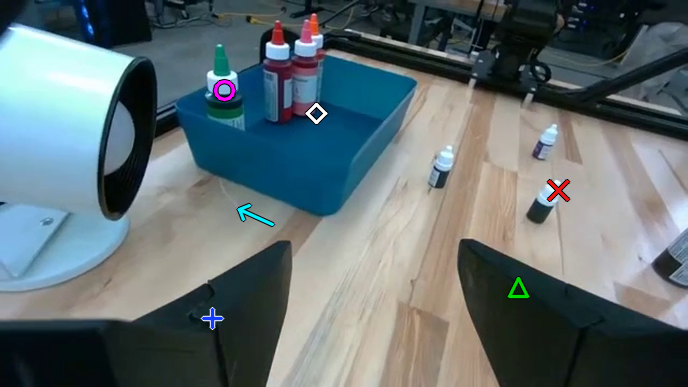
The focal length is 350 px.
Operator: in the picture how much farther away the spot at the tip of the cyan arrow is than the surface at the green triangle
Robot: Something like 25.4 cm.
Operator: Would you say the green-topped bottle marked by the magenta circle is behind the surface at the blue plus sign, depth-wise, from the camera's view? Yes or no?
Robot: Yes
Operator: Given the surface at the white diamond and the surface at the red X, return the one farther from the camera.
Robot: The surface at the white diamond is further away.
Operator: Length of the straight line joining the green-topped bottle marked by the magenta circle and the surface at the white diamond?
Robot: Around 19.3 cm, point to point.
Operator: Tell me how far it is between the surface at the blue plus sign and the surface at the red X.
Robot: 37.7 cm
